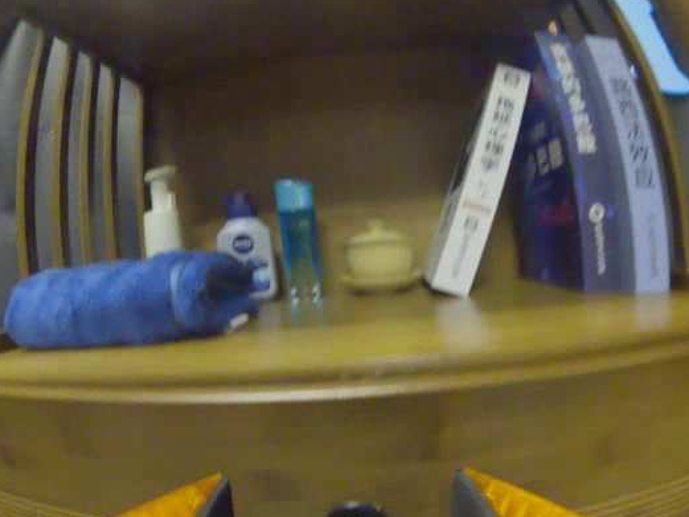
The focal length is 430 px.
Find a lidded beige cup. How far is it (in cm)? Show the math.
Location: (380, 257)
Endpoints: (345, 256), (414, 256)
Apparent size = 414 − 345 = 69 px
Physical size ≈ 6.9 cm
Depth = focal length × physical size ÷ apparent size = 430 × 6.9 ÷ 69 = 43.0 cm
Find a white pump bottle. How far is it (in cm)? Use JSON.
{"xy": [163, 210], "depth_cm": 45.5}
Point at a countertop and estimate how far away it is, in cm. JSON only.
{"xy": [386, 340], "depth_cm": 22.6}
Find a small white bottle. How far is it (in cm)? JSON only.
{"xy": [247, 245], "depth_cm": 46.2}
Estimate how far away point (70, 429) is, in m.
0.186
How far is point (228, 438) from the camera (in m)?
0.179
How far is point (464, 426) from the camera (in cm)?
17.2
